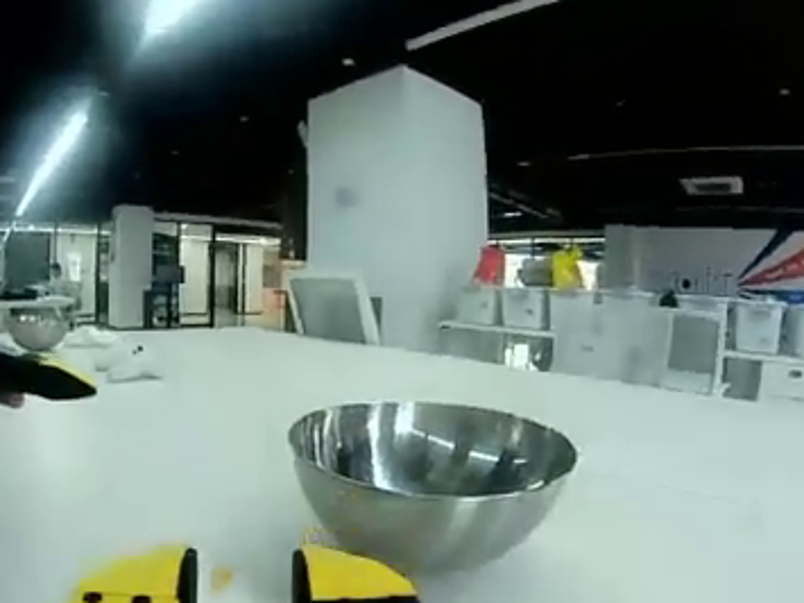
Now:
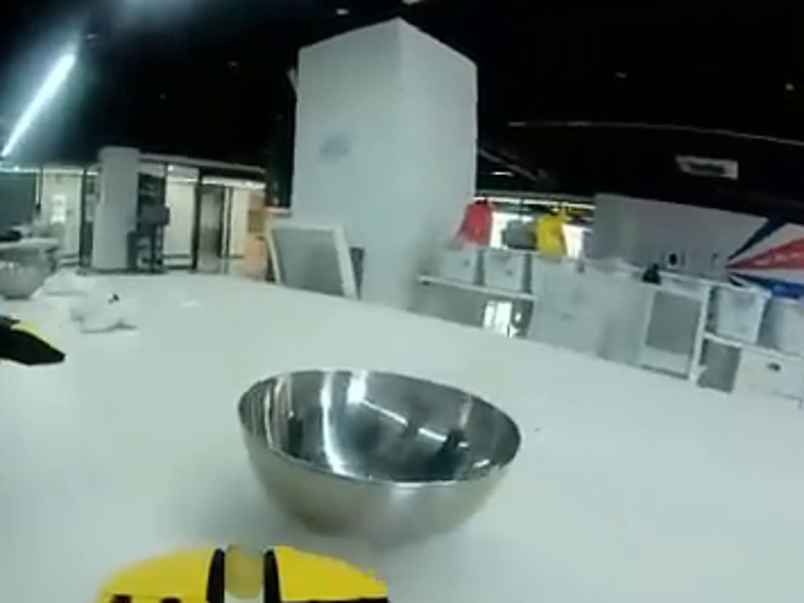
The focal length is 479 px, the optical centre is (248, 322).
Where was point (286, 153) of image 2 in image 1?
[299, 206]
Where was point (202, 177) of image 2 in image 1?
[216, 235]
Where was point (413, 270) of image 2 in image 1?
[431, 316]
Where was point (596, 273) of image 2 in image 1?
[614, 302]
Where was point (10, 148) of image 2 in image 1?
[24, 207]
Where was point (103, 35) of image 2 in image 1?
[113, 91]
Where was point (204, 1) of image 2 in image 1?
[213, 55]
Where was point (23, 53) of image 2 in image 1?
[36, 109]
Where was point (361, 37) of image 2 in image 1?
[367, 86]
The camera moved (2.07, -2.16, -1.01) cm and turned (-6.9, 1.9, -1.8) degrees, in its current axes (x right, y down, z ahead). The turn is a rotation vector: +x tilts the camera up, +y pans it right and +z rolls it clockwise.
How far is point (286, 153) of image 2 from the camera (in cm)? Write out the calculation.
Match in image 1: (299, 206)
Lens distortion: too large to triangulate
Depth by eye ≈ 400.4 cm
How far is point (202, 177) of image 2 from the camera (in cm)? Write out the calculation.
Match in image 1: (216, 235)
Lens distortion: small
With the camera's turn undone = (216, 235) rotated by (6.9, -1.9, 1.8) degrees = (203, 172)
Parallax in y = 172 - 177 = -5 px, too small to triangulate
Depth by eye ≈ 629.7 cm
